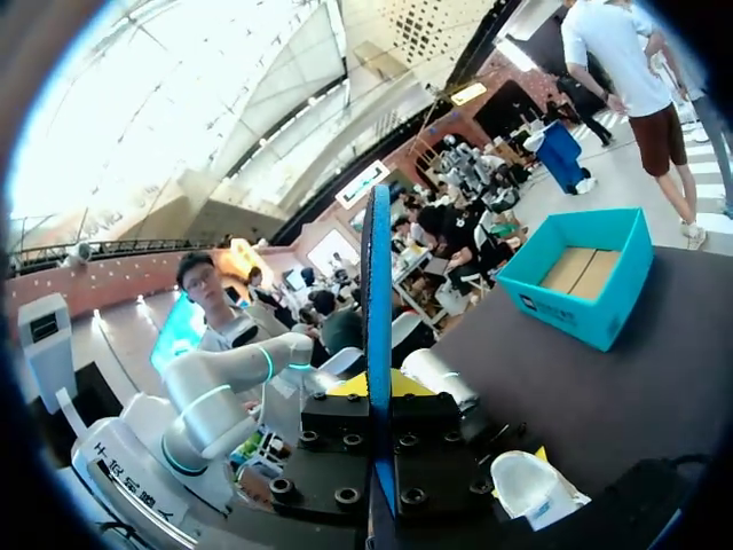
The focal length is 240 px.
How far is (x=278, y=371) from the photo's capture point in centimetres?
54.7

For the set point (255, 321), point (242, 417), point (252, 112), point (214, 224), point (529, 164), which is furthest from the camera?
point (214, 224)

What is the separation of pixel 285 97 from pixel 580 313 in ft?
19.760

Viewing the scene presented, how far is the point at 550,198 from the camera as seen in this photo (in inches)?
106.15

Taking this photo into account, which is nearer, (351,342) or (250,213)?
(351,342)

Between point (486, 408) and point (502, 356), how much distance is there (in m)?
0.158

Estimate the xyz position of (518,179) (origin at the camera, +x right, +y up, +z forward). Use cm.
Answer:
(281.6, 213.2, 411.9)

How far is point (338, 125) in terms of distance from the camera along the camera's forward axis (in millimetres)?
5717

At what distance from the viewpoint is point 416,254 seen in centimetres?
268.2

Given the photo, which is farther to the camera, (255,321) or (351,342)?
(351,342)

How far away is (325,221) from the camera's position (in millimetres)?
7219

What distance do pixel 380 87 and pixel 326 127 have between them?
194.9 centimetres

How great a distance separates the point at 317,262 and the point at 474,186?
16.575 feet

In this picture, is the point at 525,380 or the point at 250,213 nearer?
the point at 525,380

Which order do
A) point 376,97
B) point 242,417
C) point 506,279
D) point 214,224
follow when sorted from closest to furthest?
point 242,417
point 506,279
point 214,224
point 376,97

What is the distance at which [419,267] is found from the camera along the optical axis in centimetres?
262.0

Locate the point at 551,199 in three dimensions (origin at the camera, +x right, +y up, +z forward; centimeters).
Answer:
(238.9, 116.1, 266.3)

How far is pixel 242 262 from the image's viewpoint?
14.565ft

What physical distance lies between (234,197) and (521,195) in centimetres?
648.4

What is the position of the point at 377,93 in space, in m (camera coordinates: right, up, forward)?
(-0.148, 5.310, 5.280)

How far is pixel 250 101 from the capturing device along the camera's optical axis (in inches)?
128.92

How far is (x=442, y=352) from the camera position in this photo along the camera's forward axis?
32.37 inches

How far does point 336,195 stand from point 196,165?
443.2cm
